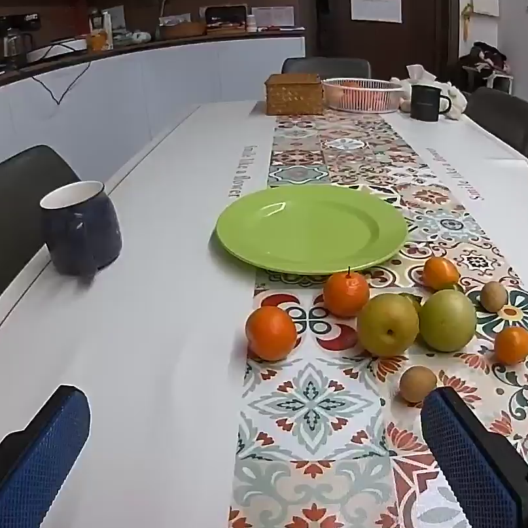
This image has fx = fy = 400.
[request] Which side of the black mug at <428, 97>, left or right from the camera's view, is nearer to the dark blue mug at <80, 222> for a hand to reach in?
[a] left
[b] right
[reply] [a] left
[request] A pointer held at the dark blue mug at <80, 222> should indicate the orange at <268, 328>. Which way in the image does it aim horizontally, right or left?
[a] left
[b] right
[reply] [b] right
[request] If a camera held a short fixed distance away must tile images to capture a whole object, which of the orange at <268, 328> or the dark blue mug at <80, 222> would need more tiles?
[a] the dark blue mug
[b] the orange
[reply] [a] the dark blue mug
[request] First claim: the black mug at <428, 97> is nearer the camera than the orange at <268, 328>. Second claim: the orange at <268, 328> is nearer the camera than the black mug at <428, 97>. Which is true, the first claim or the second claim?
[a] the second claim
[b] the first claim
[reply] [a] the second claim
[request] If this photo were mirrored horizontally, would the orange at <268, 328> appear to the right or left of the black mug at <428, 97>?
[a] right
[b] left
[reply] [a] right
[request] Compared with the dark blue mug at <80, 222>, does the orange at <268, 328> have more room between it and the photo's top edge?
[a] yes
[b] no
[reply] [a] yes
